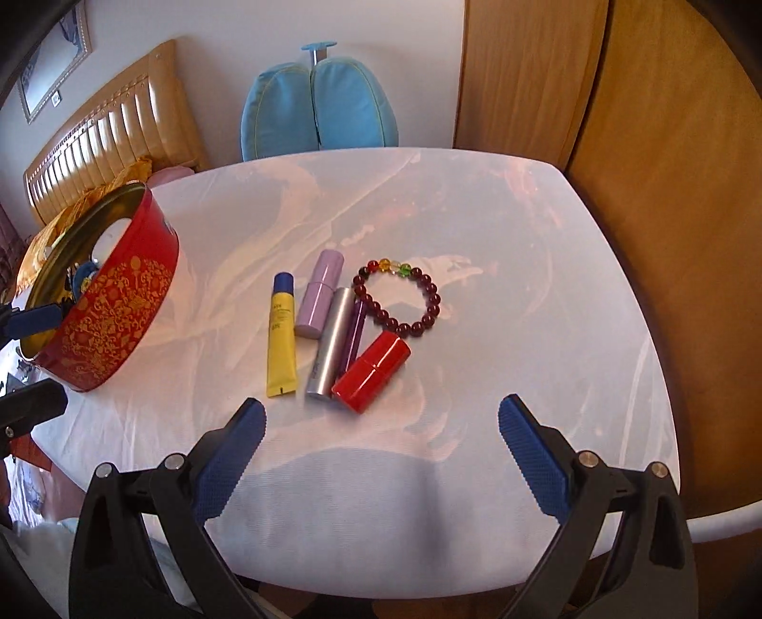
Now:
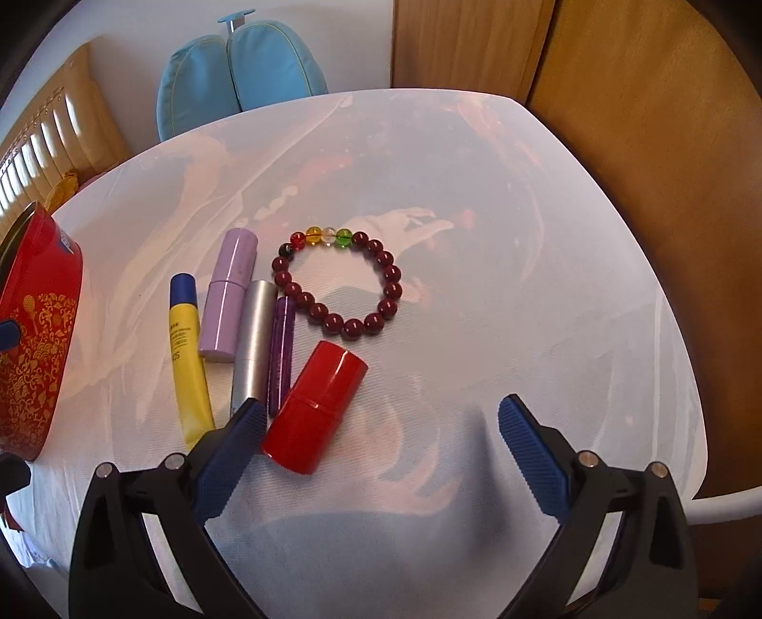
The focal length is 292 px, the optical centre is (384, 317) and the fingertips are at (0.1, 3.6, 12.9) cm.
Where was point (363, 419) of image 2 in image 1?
[401, 388]
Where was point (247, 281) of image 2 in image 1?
[335, 286]
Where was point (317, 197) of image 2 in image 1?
[388, 236]
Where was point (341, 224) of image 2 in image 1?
[404, 259]
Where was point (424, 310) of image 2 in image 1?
[452, 325]
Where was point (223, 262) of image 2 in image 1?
[319, 270]
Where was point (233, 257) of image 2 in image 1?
[326, 269]
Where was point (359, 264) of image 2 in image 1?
[413, 289]
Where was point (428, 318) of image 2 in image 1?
[454, 332]
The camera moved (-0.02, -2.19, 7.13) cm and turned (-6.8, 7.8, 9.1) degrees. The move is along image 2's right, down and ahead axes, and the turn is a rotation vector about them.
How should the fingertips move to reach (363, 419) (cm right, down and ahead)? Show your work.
Match in image 1: (401, 388)
Lens distortion: small
Corrected for the turn = (401, 388) rotated by (6.8, -7.8, -9.1) degrees = (369, 352)
Disparity in y = 352 - 419 = -67 px
Pixels from centre = 352 - 317 = 35 px
Depth = (focal length * move down - pixels from centre * move ahead) / disparity = (292 * (-2.19) - 35 * 7.13) / (-67) = (-639.48 - 249.55) / (-67) = -889.03 / (-67) = 13.3 cm
Right of the camera: about -1.0 cm
Down from the camera: about 4.8 cm
From the fingertips = (right, down, depth) - fingertips = (-1.0, 4.8, 13.3) - (0.1, 3.6, 12.9) = (-1.1, 1.2, 0.4) cm
If I closed now, would that point be between the fingertips? maybe
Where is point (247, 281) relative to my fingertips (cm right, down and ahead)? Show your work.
Match in image 1: (335, 286)
Lens distortion: too large to triangulate
Depth: about 14.3 cm
Right of the camera: about -7.3 cm
Down from the camera: about -1.9 cm
From the fingertips = (right, down, depth) - fingertips = (-7.3, -1.9, 14.3) - (0.1, 3.6, 12.9) = (-7.4, -5.5, 1.4) cm
If I closed now, would that point be between the fingertips? no
